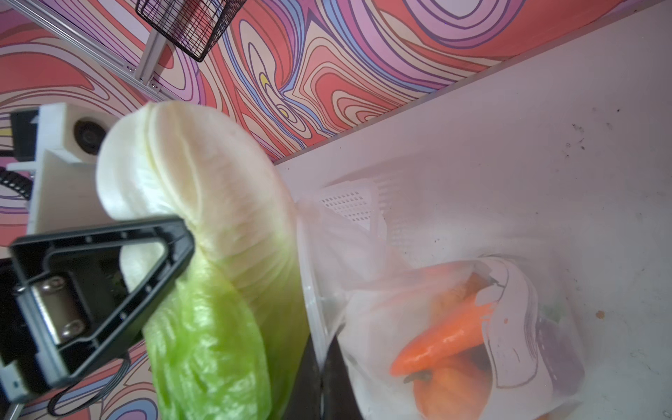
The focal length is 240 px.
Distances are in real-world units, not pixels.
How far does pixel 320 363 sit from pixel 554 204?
386 millimetres

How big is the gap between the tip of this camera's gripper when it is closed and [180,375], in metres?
0.058

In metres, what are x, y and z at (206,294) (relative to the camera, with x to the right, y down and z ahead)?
(-0.047, 0.032, 0.096)

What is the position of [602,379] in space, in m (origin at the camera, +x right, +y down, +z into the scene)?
(0.276, 0.157, 0.232)

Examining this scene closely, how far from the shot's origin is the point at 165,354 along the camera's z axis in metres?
0.100

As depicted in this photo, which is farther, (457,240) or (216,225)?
(457,240)

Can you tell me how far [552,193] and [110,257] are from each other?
0.460 metres

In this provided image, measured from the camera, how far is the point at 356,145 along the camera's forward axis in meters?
0.630

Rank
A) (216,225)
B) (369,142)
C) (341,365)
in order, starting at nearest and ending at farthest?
1. (341,365)
2. (216,225)
3. (369,142)

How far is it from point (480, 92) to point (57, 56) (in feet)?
3.212

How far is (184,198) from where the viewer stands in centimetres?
9.9

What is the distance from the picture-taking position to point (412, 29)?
1.458 ft

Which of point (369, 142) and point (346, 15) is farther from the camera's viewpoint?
point (369, 142)

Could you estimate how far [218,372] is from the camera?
0.300 ft

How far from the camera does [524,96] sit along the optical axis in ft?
1.262

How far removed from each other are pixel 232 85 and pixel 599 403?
85.1 cm

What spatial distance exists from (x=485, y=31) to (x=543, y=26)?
85mm

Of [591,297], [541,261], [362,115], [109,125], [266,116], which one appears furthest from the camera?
[266,116]

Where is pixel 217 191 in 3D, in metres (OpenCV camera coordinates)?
(-0.047, -0.007, 0.105)

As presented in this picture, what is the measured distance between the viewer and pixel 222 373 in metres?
0.092

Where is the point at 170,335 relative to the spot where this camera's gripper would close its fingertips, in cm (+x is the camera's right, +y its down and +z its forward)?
(-6.4, 0.0, 0.6)

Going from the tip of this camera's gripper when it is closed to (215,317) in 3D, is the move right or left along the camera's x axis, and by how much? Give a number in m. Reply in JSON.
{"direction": "left", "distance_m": 0.042}

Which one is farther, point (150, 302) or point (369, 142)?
point (369, 142)

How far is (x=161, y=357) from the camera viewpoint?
101 mm

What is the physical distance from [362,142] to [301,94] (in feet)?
0.675

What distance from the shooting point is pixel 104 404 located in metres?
0.571

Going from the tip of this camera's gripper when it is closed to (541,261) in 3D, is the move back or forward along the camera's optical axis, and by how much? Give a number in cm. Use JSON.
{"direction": "forward", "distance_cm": 20.0}
